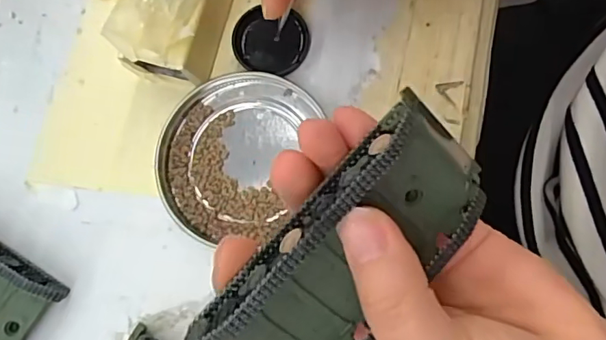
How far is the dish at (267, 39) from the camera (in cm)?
24.9
